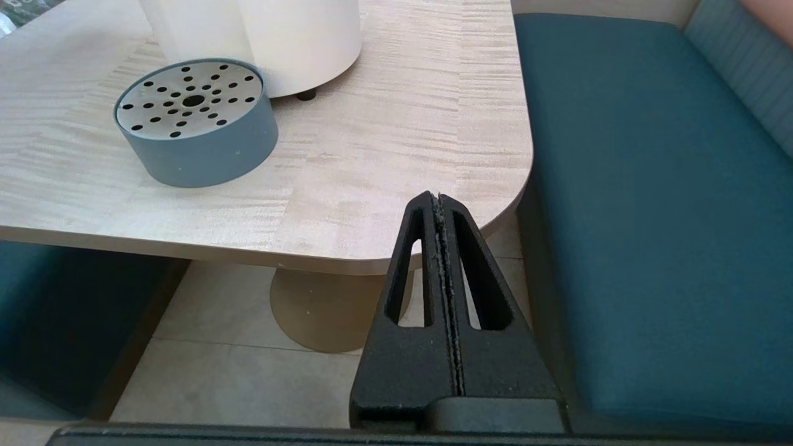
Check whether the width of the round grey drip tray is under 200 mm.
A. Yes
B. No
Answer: A. Yes
